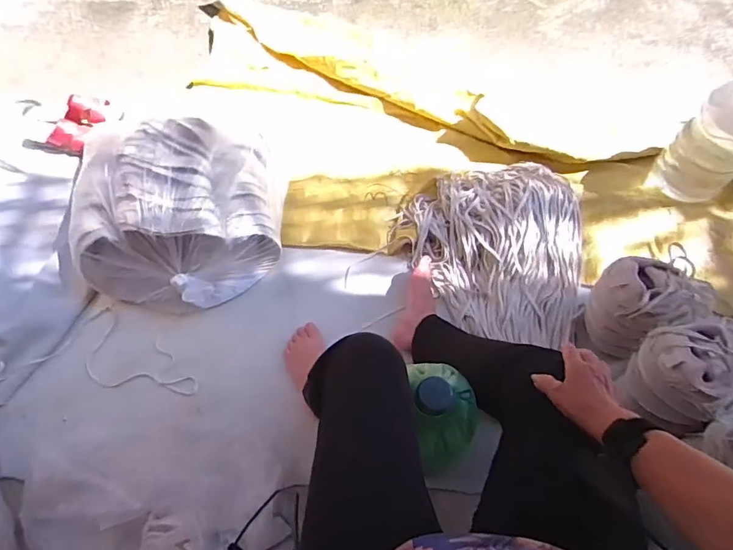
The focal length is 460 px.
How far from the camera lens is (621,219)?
1.19 m

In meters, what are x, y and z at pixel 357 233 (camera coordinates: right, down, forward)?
(-0.023, -0.101, 1.126)

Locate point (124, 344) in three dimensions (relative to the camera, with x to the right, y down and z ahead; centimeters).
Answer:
(-52.6, 15.1, 99.8)

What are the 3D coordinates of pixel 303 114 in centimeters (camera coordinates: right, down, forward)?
(-17.9, -45.8, 131.9)

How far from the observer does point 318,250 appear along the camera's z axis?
110.0cm

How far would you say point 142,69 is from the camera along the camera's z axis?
1.44m

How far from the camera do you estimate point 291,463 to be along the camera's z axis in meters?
0.83

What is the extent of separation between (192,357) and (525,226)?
0.78m

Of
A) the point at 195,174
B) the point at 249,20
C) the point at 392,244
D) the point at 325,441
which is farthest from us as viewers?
the point at 249,20

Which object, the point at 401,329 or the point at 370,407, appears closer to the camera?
the point at 370,407

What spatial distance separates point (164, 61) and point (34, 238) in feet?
2.29

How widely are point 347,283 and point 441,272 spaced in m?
0.22

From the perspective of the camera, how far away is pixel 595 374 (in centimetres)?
57.1

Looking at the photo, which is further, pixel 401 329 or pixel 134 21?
pixel 134 21

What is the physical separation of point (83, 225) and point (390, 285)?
26.20 inches

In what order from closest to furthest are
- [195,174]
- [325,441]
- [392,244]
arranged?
[325,441] < [195,174] < [392,244]

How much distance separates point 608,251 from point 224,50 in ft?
4.19

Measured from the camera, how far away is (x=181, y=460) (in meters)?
0.85

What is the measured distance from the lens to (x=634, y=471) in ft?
1.54

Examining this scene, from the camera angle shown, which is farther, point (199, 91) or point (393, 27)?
point (393, 27)

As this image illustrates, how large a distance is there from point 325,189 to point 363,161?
15.0 cm

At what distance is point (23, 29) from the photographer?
5.084 ft

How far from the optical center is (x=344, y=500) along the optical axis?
51.3 centimetres
